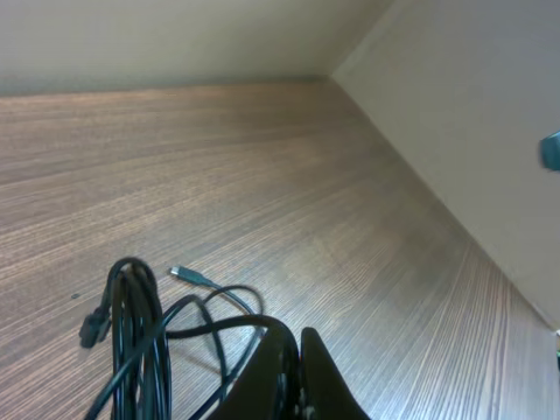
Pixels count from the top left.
Q1. Work out whether pixel column 127, row 189 or pixel column 382, row 201 is the more distant one.
A1. That's pixel column 382, row 201.

Q2. In terms of distance to the camera, which is greater: pixel column 427, row 139 or pixel column 102, row 330?
A2. Pixel column 427, row 139.

Q3. Depth to pixel column 235, row 233, please.
A3. The depth is 437 mm.

Q4. Camera distance of pixel column 338, row 308?
A4. I'd estimate 461 mm.

Q5. Find the real distance, not the image one, between pixel column 382, row 201 and pixel column 427, row 139.
A5. Straight line: 256 mm.

Q6. Find the distance between pixel column 252, row 209 and the camera.
A6. I'd estimate 479 mm.

